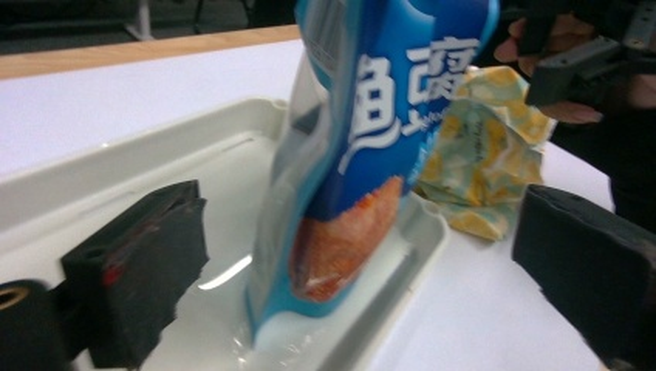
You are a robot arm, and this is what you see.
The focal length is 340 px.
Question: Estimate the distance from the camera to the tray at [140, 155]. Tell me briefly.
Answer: Close to 235 mm.

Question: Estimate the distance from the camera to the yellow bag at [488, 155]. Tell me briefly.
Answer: Close to 259 mm.

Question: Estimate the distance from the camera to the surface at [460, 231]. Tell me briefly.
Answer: Close to 312 mm.

